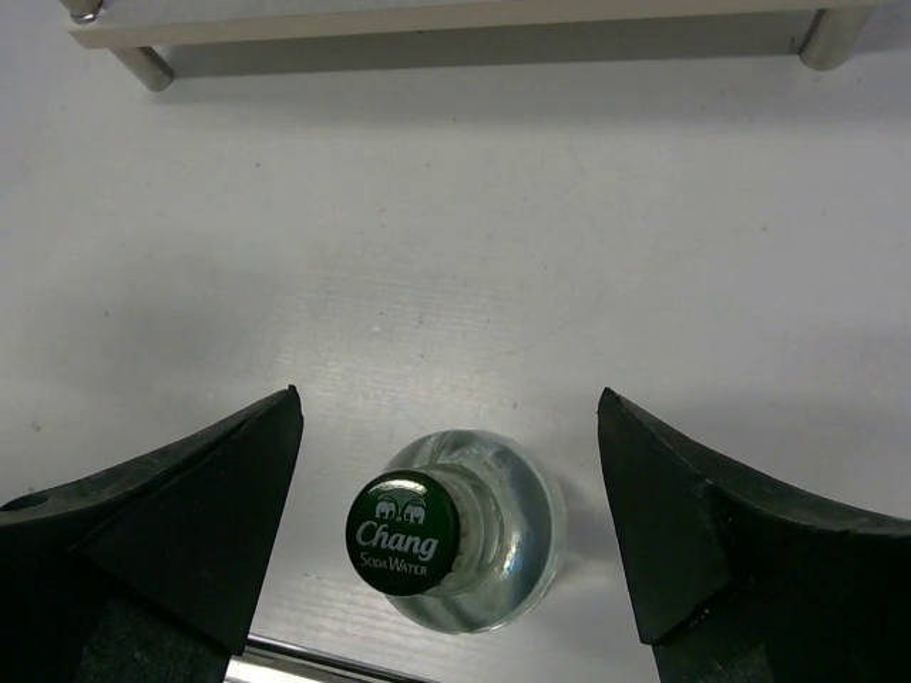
Tell the distance of the fingers tips to the green cap located at (403,518). [centimeters] Roughly is fine.
Answer: 4 cm
What's the remaining forward stroke to the silver leg located at (833,34), in centimeters? Roughly is fine.
Answer: 23 cm
How far should the hand move laterally to line up with the silver leg located at (833,34), in centimeters? Roughly is fine.
Answer: right 20 cm
